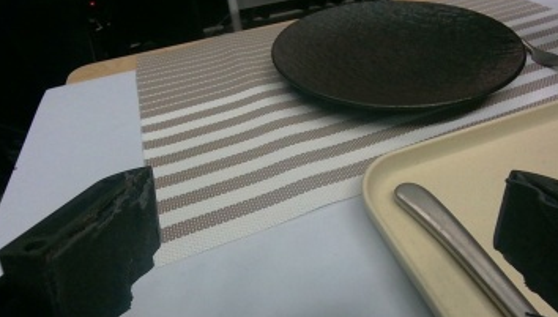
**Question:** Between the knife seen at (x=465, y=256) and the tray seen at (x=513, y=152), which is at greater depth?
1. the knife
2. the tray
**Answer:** 2

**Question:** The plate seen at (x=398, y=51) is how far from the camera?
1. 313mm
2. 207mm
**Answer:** 1

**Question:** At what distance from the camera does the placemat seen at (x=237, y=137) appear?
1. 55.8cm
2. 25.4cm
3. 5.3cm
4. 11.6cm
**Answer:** 2

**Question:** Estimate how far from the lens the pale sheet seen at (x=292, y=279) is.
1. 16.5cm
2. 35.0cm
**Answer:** 1

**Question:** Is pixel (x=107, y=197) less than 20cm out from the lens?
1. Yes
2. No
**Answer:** 1

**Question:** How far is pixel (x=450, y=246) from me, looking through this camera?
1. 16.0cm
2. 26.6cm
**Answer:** 1

